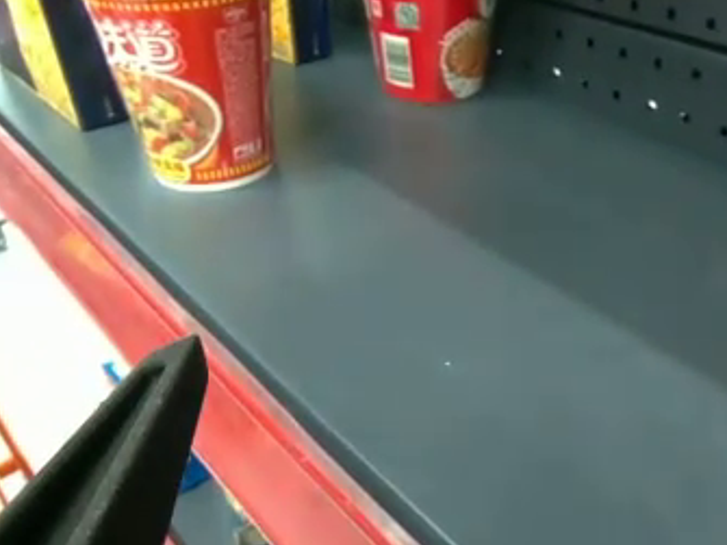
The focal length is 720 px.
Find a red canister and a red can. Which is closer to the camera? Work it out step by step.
Red canister: pixel (430, 27), depth ~ 44.3 cm
Red can: pixel (185, 40), depth ~ 32.7 cm
Depths: 32.7 < 44.3
Closer: red can
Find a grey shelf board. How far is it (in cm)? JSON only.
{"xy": [500, 285], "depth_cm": 32.3}
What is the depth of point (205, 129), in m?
0.360
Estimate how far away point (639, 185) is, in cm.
38.9
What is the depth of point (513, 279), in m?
0.327
